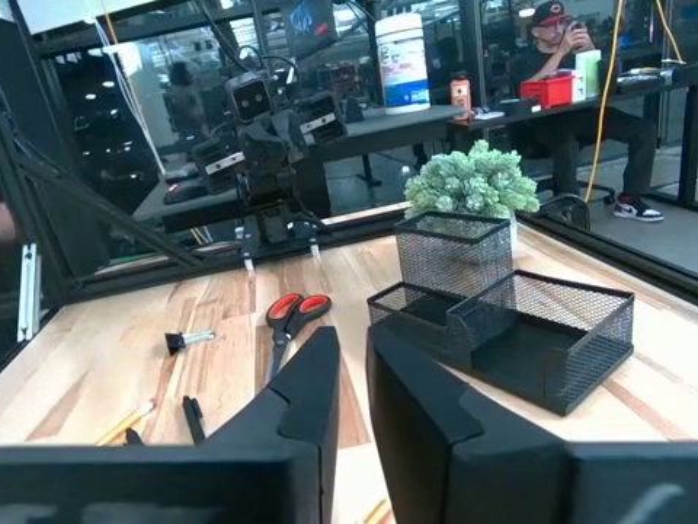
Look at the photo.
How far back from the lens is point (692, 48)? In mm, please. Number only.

3342

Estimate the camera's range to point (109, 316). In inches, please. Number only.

25.2

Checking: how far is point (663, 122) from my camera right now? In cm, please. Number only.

338.7

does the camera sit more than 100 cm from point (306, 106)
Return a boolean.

False

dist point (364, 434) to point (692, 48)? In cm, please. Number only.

408.6

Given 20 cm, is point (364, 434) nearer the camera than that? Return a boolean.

False

